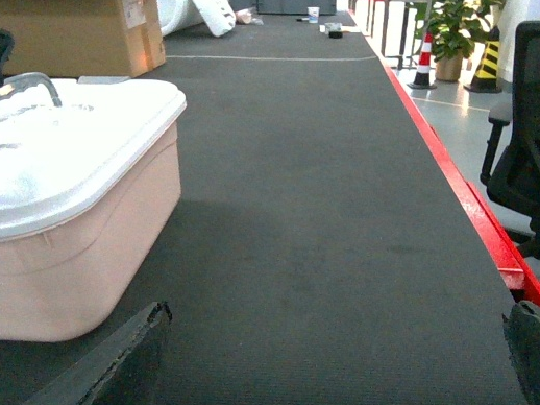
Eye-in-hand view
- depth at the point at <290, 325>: 39 cm
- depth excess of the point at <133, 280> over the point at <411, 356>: 10 cm
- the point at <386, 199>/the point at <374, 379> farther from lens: the point at <386, 199>
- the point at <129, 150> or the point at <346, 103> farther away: the point at <346, 103>
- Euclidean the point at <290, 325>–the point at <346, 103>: 75 cm
